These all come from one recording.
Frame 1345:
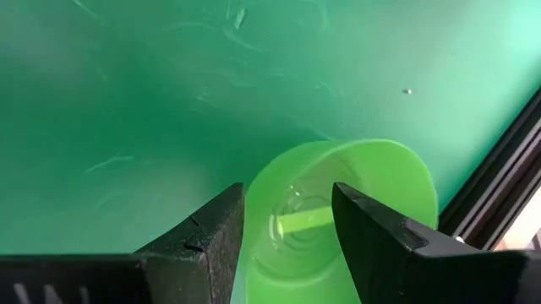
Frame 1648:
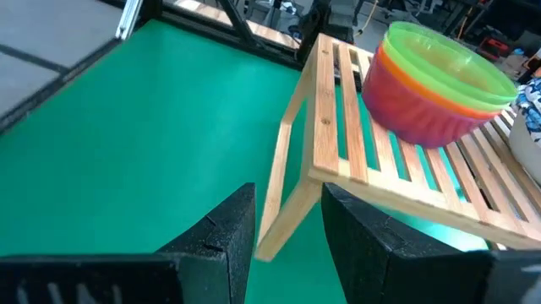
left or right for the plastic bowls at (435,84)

Right!

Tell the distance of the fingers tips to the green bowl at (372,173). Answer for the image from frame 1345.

That's about 8 centimetres.

